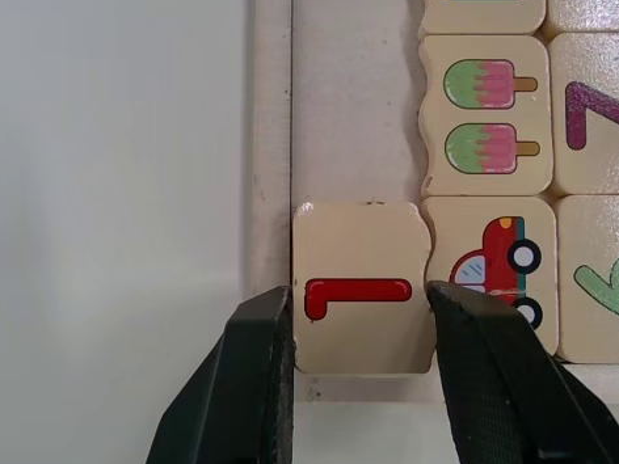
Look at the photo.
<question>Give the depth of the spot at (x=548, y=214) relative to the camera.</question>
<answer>It's about 10.7 centimeters away.</answer>
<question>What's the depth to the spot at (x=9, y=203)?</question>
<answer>It's 11.4 centimeters away.</answer>
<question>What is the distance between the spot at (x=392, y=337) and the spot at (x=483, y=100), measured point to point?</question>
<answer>Best guess: 5.4 centimeters.</answer>
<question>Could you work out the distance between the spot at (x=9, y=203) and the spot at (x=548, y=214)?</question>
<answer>Approximately 11.6 centimeters.</answer>
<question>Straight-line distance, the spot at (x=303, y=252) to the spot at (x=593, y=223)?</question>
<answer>6.1 centimeters</answer>
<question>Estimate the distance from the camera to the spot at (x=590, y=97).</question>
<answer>Somewhere near 10.9 centimeters.</answer>
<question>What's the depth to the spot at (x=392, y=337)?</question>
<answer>I'd say 9.8 centimeters.</answer>
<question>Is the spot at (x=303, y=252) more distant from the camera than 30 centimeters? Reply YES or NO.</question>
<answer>NO</answer>
